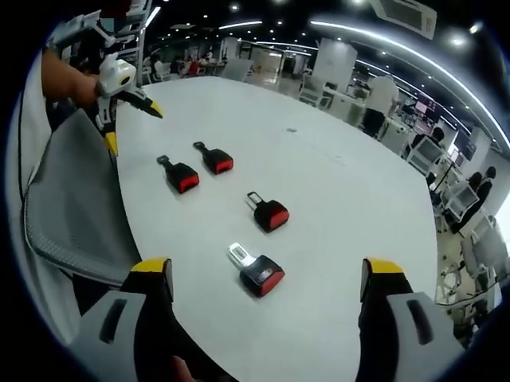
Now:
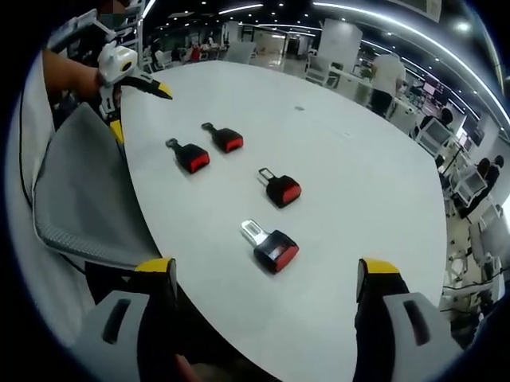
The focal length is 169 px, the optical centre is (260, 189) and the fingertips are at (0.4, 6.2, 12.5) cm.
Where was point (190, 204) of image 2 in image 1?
[179, 223]
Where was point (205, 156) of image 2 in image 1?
[195, 177]
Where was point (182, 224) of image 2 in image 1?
[170, 244]
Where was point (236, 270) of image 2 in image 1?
[222, 293]
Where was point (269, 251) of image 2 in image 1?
[255, 275]
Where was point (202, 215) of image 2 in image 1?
[189, 236]
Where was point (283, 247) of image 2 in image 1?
[269, 272]
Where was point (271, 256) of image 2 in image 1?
[257, 281]
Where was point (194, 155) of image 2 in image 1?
[183, 175]
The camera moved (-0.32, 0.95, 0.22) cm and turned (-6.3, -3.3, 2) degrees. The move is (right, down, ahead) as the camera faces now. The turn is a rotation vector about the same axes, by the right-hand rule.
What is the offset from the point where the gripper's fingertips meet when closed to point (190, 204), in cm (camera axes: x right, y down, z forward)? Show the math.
Match in image 1: (179, 223)
Lens distortion: small
Without the rotation = (179, 223) rotated by (6.3, 3.3, -2) degrees = (193, 206)
Shift in x = 193 - 190 = 3 px, too small to triangulate
Depth ≈ 27.5 cm
Right of the camera ≈ -12.0 cm
Down from the camera ≈ 2.5 cm
From the fingertips = (right, down, depth) - fingertips = (-12.0, 2.5, 27.5) - (0.4, 6.2, 12.5) = (-12.4, -3.7, 15.0) cm
Would the fingertips close on that exact spot? no
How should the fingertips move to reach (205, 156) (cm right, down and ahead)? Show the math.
Match in image 1: (195, 177)
Lens distortion: small
Without the rotation = (195, 177) rotated by (6.3, 3.3, -2) degrees = (204, 161)
Shift in y = 161 - 156 = 5 px, too small to triangulate
Depth ≈ 32.8 cm
Right of the camera ≈ -11.1 cm
Down from the camera ≈ -6.8 cm
From the fingertips = (right, down, depth) - fingertips = (-11.1, -6.8, 32.8) - (0.4, 6.2, 12.5) = (-11.5, -13.0, 20.3) cm
Would the fingertips close on that exact spot? no
